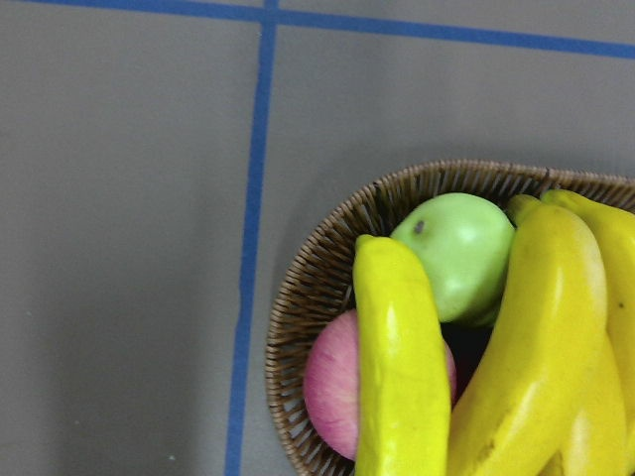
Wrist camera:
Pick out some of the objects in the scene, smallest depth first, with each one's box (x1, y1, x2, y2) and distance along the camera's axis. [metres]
- green apple: [391, 192, 515, 325]; 0.197 m
- brown wicker basket: [265, 160, 635, 476]; 0.238 m

